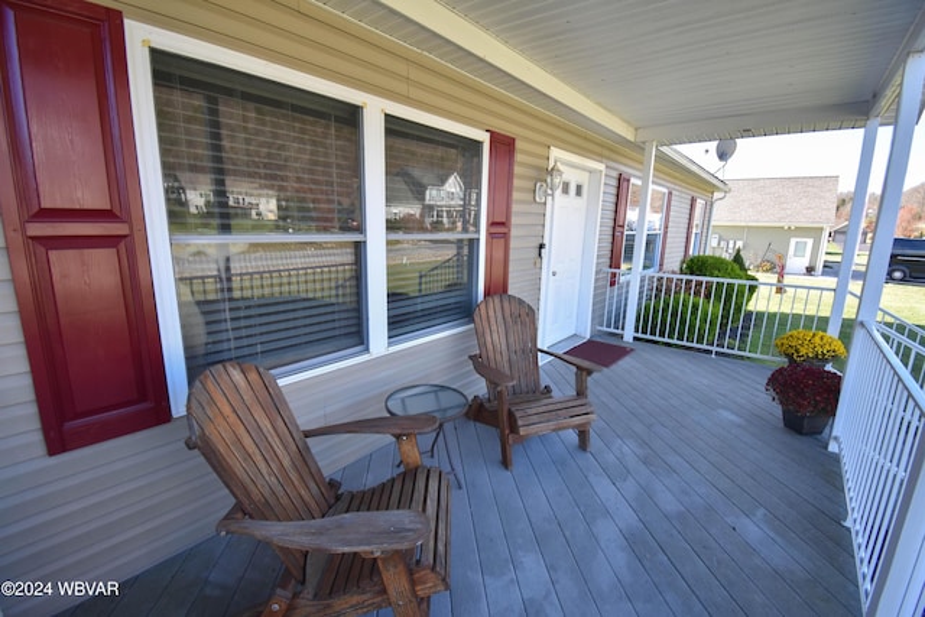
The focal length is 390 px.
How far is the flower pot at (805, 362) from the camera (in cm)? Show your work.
Opposite edges: (786, 359), (831, 364)
Real size ≈ 39.3 cm
Size in pixels = √((831 − 786)² + (364 − 359)²) = 45 px
Distance = focal length × real size ÷ size in pixels = 390 × 39.3 ÷ 45 = 340.6 cm
